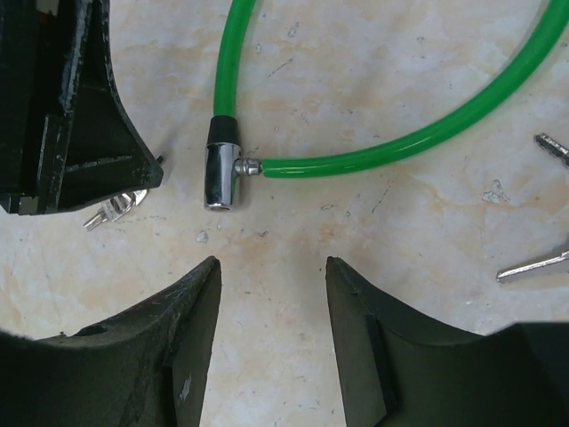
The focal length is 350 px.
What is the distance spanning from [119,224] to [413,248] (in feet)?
0.661

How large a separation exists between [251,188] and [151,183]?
6.4 cm

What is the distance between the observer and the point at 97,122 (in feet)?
0.555

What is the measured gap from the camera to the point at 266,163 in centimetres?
20.6

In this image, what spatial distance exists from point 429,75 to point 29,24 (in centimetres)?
18.5

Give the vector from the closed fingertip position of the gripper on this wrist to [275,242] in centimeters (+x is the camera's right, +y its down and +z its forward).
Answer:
(-0.2, -0.4, 6.4)

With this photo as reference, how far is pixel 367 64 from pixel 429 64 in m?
0.035

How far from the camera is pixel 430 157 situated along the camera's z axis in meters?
0.189

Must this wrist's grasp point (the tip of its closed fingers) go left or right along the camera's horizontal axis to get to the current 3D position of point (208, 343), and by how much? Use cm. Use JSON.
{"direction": "left", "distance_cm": 2.2}

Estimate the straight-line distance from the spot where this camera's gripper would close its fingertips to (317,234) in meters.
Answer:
0.062

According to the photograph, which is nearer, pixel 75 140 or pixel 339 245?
pixel 75 140

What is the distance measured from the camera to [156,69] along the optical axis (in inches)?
10.03

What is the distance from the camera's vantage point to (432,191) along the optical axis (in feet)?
0.615

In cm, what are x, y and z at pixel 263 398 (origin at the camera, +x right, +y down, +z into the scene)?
(-1.2, 10.9, 20.7)

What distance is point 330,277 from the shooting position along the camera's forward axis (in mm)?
138

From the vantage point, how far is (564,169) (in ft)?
0.554

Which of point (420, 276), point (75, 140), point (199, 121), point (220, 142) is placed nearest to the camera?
point (75, 140)

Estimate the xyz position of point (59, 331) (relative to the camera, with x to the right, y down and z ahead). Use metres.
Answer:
(-0.172, 0.088, 0.263)

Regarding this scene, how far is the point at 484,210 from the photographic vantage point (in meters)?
0.178

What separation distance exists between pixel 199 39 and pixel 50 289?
0.222 m

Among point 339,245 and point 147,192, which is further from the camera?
point 147,192

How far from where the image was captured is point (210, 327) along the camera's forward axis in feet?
0.400

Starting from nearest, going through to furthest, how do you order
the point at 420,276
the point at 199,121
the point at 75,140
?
the point at 75,140
the point at 420,276
the point at 199,121

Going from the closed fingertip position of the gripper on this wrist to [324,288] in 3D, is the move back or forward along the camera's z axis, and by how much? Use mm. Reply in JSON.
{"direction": "forward", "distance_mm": 52}

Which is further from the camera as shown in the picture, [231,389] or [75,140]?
[231,389]

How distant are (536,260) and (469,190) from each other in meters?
0.046

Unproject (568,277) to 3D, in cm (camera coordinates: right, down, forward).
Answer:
(13.5, 2.9, 16.4)
